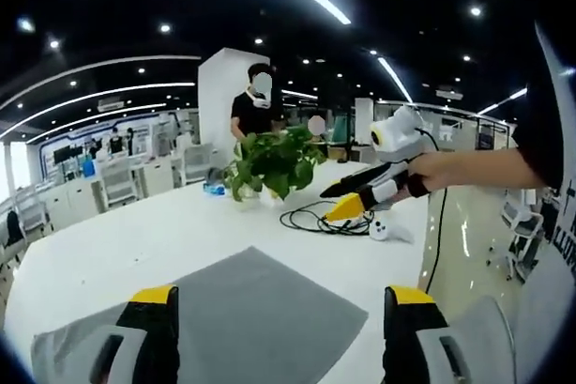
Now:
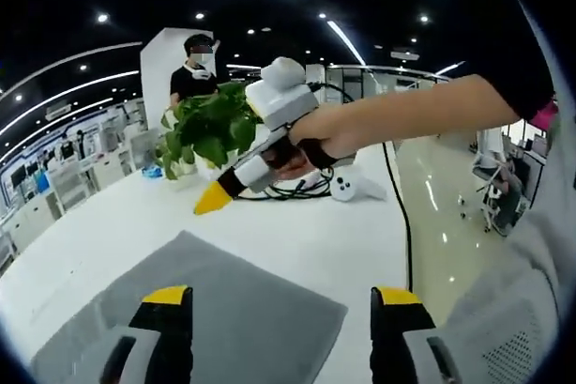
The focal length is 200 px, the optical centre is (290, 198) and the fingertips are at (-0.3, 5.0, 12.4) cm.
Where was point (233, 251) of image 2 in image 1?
[293, 267]
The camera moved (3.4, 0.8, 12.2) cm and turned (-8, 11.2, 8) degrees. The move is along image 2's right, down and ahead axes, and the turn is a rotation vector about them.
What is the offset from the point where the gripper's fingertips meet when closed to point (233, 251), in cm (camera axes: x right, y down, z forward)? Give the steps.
In image 1: (293, 267)
Lens distortion: too large to triangulate
Estimated depth ≈ 32.0 cm
Right of the camera ≈ -9.8 cm
Down from the camera ≈ 8.9 cm
From the fingertips = (right, down, depth) - fingertips = (-9.8, 8.9, 32.0) - (-0.3, 5.0, 12.4) = (-9.5, 3.9, 19.6) cm
Would the fingertips close on that exact spot? no
